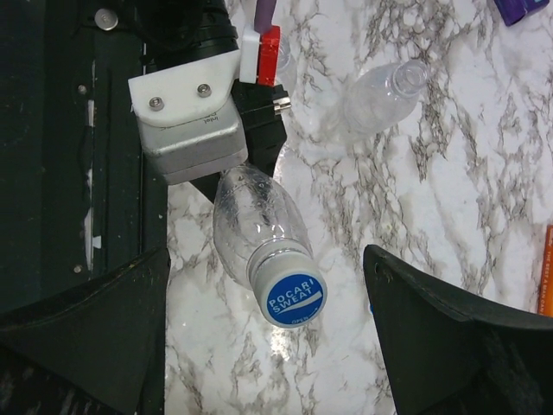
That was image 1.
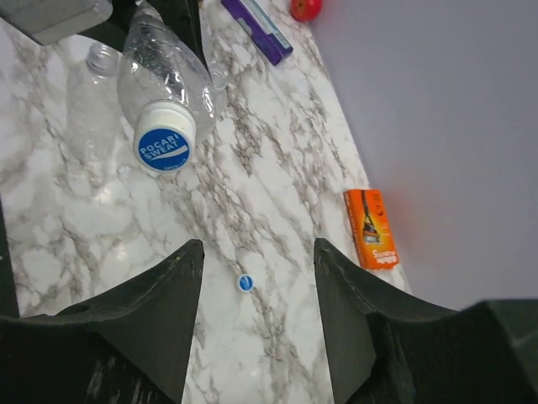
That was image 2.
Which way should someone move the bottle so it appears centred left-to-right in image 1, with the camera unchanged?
left
